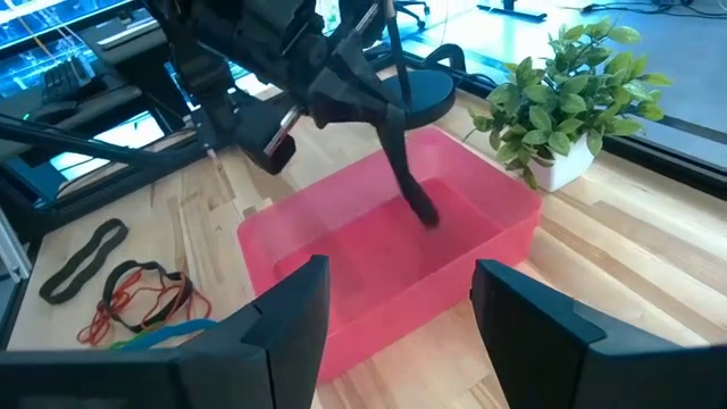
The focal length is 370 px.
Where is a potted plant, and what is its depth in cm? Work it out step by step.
Position in the image: (561, 106)
Opposite edges: (496, 152), (633, 56)
Size in pixels = √((633 - 496)² + (152 - 56)²) = 167 px
Physical size ≈ 14.4 cm
Depth = focal length · physical size / size in pixels = 370 · 14.4 / 167 = 31.9 cm
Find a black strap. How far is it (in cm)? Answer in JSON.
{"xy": [115, 225], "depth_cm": 57.8}
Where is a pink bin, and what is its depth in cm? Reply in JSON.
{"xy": [402, 265], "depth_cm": 38.4}
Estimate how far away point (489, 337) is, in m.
0.092
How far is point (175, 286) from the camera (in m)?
0.445
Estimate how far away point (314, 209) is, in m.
0.429
